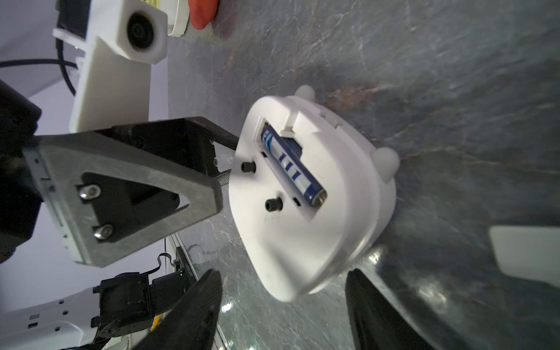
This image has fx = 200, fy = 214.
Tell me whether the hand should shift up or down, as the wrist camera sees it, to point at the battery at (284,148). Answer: Up.
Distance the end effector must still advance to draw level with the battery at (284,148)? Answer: Approx. 2.8 centimeters.
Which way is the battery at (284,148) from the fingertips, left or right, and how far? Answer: 0.1 centimeters right.
